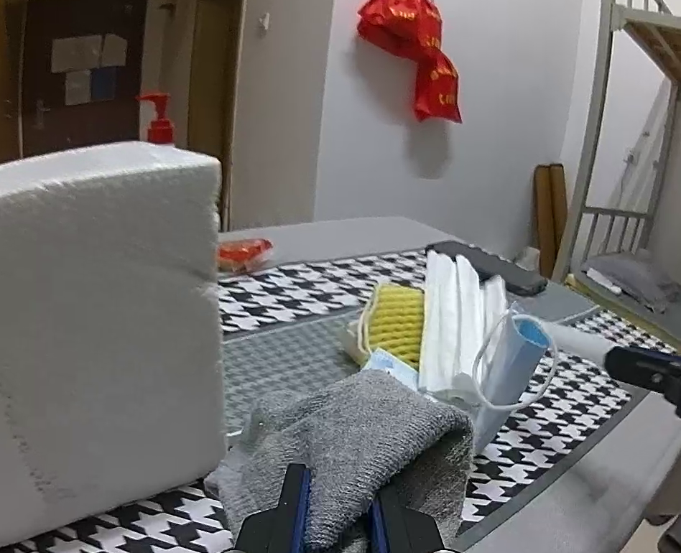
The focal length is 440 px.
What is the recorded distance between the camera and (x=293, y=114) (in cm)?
160.8

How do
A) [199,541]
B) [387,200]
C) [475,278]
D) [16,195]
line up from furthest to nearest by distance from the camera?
1. [387,200]
2. [475,278]
3. [199,541]
4. [16,195]

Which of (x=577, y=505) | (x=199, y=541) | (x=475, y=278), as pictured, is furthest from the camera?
(x=475, y=278)

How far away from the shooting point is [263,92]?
5.887 feet

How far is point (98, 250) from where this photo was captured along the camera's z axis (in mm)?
143

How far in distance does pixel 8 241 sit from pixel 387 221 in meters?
0.670

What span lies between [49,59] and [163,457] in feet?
12.860

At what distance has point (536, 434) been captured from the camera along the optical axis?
27.0 centimetres

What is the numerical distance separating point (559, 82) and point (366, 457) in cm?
259.1

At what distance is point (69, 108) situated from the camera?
299.3cm

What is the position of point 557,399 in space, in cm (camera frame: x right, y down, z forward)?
(17.4, 9.1, 31.2)

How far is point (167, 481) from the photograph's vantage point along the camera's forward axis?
0.194 meters

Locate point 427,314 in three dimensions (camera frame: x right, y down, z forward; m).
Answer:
(0.060, 0.026, 0.302)

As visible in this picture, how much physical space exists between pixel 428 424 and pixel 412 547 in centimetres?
3.8

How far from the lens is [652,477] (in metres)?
0.230

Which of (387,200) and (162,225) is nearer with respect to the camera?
(162,225)

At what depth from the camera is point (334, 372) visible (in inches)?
12.57

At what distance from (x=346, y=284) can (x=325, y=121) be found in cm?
113.5

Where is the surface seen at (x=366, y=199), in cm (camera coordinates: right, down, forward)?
(9.7, -29.8, 168.2)

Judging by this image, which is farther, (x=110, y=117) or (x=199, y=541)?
(x=110, y=117)

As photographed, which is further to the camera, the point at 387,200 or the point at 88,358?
the point at 387,200

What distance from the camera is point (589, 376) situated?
350 mm

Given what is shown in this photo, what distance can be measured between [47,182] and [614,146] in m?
2.595
